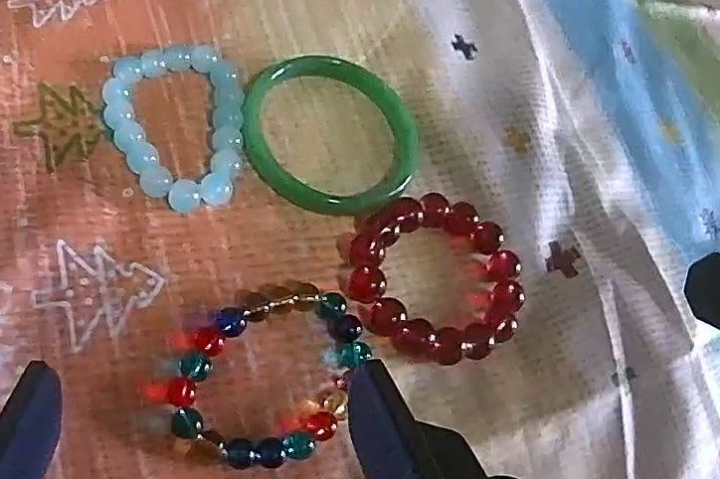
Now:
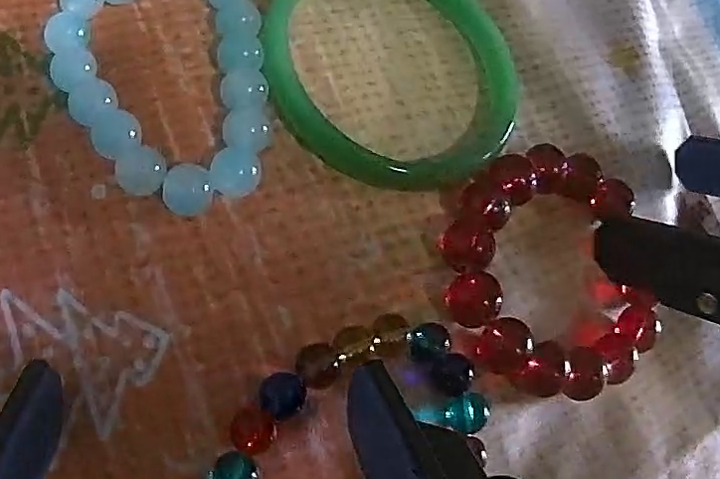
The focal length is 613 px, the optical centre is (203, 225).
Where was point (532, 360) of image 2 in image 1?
[405, 328]
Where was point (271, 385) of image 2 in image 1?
[223, 314]
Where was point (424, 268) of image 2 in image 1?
[336, 264]
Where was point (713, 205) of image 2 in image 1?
[585, 251]
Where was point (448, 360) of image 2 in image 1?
[344, 319]
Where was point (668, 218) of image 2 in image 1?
[538, 255]
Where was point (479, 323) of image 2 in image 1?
[371, 301]
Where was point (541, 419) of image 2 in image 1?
[417, 375]
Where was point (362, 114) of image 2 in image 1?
[305, 165]
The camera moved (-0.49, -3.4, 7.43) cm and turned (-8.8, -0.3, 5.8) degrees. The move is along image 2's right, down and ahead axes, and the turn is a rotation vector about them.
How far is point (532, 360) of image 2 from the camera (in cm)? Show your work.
In image 1: (405, 328)
Lens distortion: too large to triangulate
Estimated depth ≈ 12.6 cm
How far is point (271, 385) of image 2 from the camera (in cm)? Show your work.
In image 1: (223, 314)
Lens distortion: small
Corrected for the turn = (223, 314) rotated by (8.8, 0.3, -5.8) degrees = (230, 217)
Disparity in y = 217 - 385 = -168 px
Pixels from centre = 217 - 225 = -8 px
Depth = (focal length · move down - pixels from centre · move ahead) / disparity = (613 · (-3.4) - (-8) · 7.43) / (-168) = (-2084.2 - (-59.44)) / (-168) = -2024.76 / (-168) = 12.1 cm
